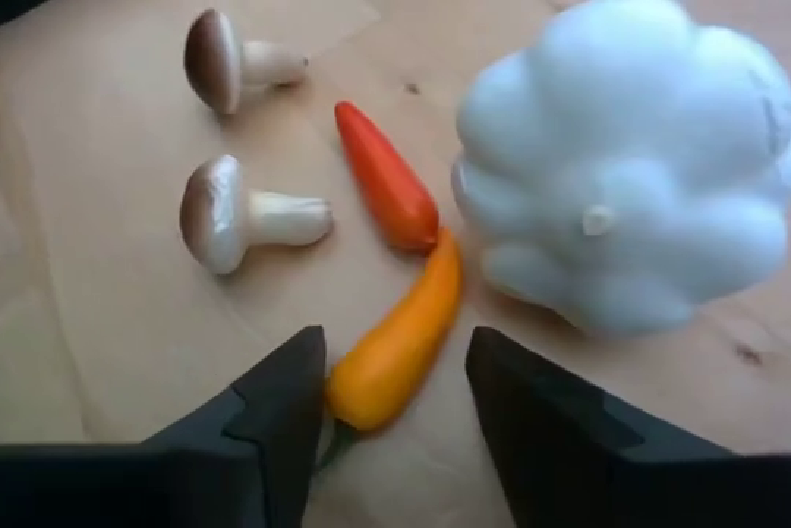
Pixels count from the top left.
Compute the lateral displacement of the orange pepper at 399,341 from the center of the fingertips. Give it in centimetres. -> 0.3 left
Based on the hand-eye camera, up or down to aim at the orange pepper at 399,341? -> up
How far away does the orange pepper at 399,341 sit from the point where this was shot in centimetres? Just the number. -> 8.6
